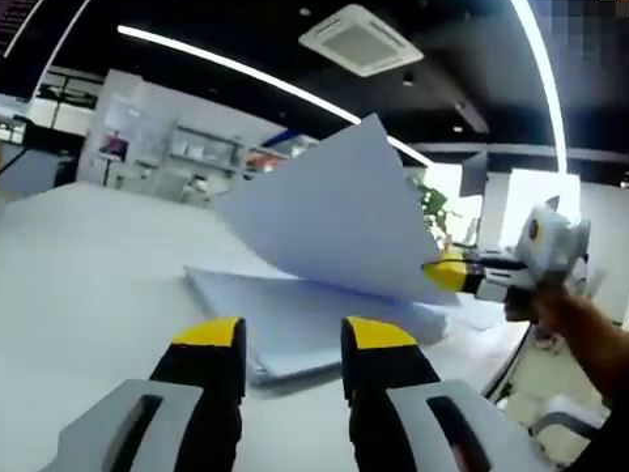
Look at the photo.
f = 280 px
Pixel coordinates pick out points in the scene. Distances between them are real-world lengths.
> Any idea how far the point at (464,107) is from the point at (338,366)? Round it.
4.3 meters
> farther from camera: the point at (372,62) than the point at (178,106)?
no
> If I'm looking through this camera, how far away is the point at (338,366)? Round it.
0.2 meters
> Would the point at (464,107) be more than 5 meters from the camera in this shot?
no
